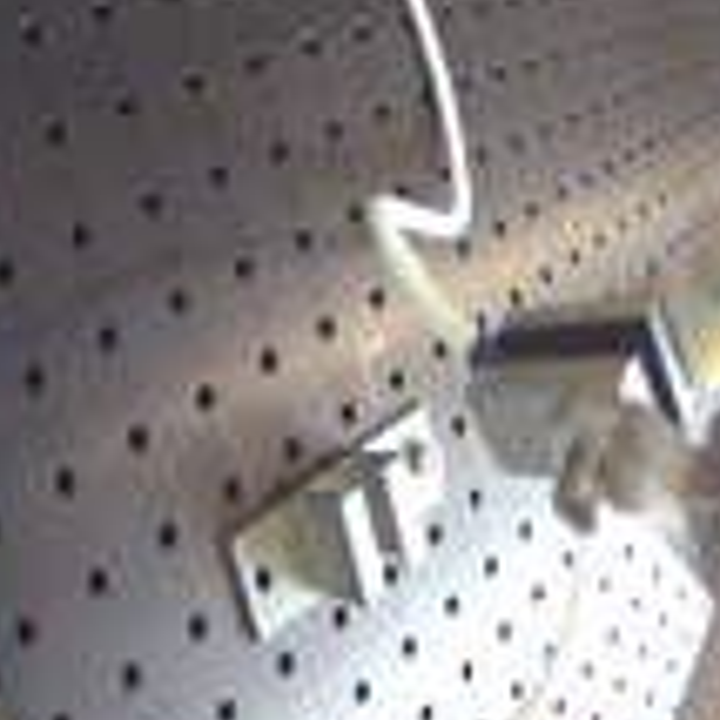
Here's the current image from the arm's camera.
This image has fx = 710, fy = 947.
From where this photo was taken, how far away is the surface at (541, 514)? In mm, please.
314 millimetres

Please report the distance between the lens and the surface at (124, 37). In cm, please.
20.6 centimetres

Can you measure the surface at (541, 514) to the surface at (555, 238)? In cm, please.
9.8 centimetres

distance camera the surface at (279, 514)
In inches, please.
9.0 inches

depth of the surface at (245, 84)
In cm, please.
23.2 centimetres

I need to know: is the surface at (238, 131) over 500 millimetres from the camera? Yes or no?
no

